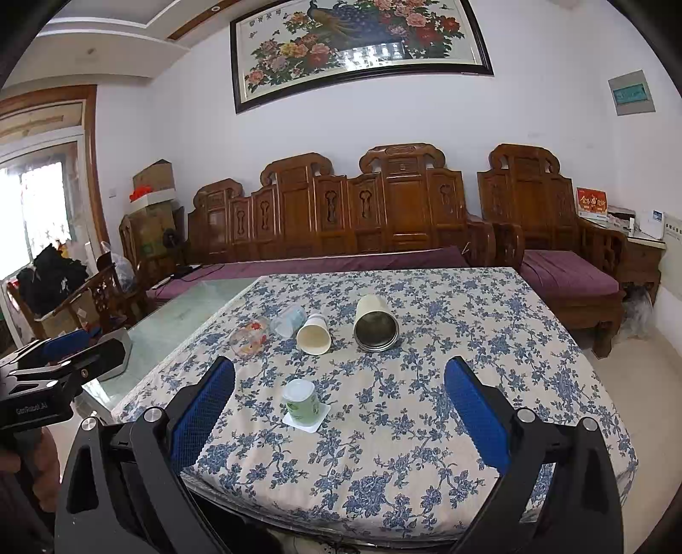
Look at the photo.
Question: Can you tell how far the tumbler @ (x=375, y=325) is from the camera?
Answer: 0.543m

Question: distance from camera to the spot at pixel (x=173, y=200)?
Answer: 1.978m

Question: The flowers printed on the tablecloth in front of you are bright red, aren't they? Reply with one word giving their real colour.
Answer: Blue

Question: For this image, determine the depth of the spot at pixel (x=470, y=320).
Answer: 0.564m

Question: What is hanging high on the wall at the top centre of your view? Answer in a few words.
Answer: a framed peacock and flower picture

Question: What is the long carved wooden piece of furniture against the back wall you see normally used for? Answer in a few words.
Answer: sitting on

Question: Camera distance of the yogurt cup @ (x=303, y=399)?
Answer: 0.344m

